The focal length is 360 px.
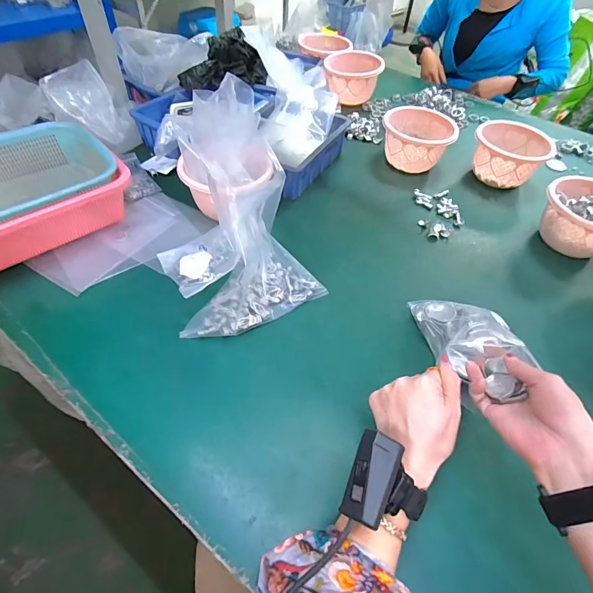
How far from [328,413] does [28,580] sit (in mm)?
920

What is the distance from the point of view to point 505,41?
109.3 cm

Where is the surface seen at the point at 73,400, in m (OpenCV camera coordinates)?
(-0.251, 0.117, 0.413)

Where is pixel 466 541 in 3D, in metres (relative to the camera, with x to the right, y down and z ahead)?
(0.167, 0.240, 0.358)

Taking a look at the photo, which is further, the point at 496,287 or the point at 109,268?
the point at 496,287

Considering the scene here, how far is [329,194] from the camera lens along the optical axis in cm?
71.7

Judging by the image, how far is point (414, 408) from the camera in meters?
0.35

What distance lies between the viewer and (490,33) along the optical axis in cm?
108.4

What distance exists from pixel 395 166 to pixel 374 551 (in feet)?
2.29

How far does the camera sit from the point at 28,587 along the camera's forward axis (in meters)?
0.83

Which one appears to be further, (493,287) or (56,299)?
(493,287)

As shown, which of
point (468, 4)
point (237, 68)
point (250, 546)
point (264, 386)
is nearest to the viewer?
point (250, 546)

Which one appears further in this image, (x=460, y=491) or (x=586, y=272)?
(x=586, y=272)

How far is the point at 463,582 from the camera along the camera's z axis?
33.7 centimetres

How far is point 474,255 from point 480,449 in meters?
0.35

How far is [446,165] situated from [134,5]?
187.8cm

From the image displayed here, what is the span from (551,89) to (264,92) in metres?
0.96

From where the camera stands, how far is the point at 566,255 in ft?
2.12

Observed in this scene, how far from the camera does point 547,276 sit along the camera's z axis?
1.994 feet

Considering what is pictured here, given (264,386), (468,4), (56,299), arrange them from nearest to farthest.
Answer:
1. (264,386)
2. (56,299)
3. (468,4)

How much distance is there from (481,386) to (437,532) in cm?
15.1

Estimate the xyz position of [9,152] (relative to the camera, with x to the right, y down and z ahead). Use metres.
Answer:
(-0.462, -0.232, 0.589)

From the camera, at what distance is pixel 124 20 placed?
1.90 m
